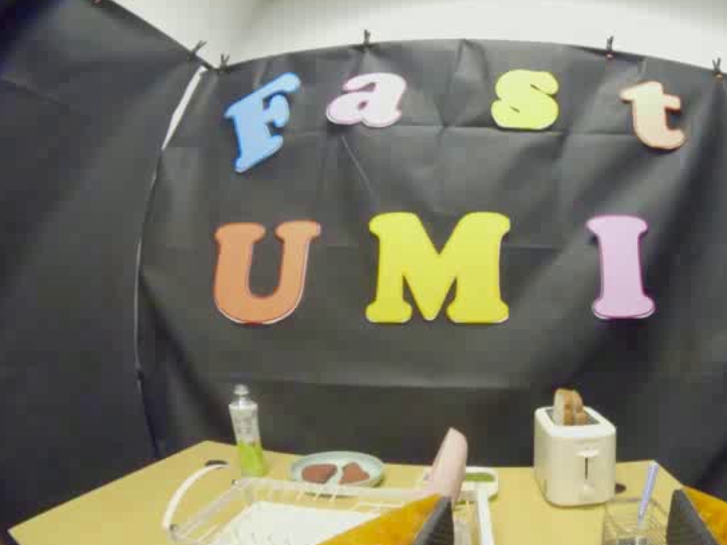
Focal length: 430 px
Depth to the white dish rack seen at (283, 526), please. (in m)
0.570 metres
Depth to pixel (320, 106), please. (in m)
1.244 metres
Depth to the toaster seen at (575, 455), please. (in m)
0.584 metres
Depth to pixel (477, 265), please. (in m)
1.027 metres
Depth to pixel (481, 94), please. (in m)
1.135 metres
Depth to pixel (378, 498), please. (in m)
0.676 metres
